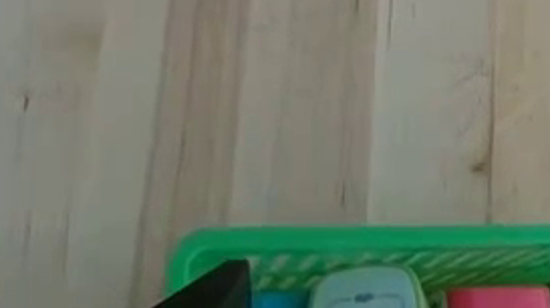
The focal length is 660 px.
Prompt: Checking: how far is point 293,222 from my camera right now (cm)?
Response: Maybe 21.2 centimeters.

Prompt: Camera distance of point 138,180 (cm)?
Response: That's 20.6 centimeters.

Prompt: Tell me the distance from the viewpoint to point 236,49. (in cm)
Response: 22.0 centimeters from the camera.

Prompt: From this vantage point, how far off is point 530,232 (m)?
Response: Point 530,232 sits about 0.164 meters away.

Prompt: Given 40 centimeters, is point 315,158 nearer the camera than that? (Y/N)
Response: Y.

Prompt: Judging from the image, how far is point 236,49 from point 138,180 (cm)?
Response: It's about 5.3 centimeters.

